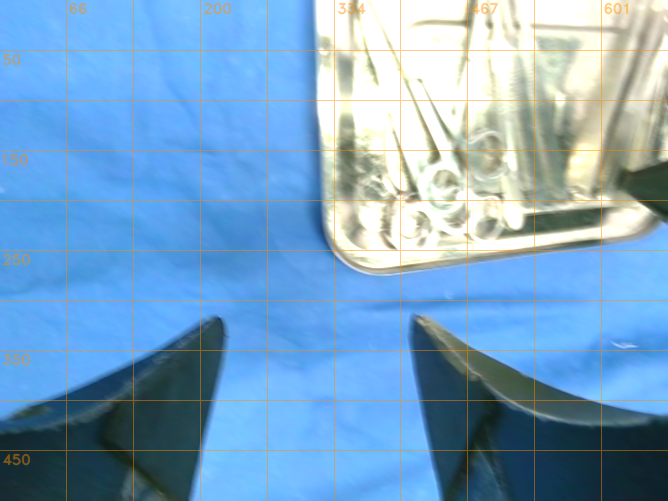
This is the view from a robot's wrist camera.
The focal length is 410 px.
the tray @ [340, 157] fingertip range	0.09 metres
